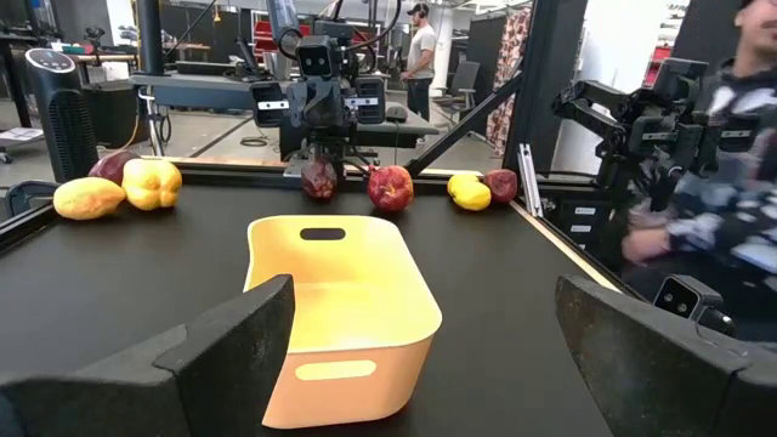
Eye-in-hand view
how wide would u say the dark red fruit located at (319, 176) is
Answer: The dark red fruit located at (319, 176) is roughly 0.059 m across.
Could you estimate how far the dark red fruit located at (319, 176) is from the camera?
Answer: The distance from the camera to the dark red fruit located at (319, 176) comes out to 0.668 m.
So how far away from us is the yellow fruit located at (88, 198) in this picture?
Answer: The camera sees the yellow fruit located at (88, 198) at a depth of 0.519 m.
